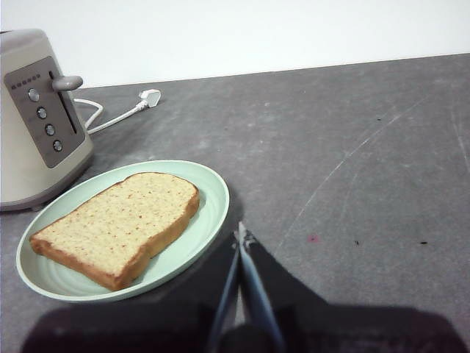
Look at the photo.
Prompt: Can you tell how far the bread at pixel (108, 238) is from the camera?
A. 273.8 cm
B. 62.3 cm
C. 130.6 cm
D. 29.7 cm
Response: D.

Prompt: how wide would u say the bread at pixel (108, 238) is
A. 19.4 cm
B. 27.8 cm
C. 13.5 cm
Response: C.

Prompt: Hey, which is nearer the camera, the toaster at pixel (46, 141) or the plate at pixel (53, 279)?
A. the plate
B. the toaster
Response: A.

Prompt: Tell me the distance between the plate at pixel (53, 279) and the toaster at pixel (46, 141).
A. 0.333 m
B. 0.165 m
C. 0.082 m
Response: B.

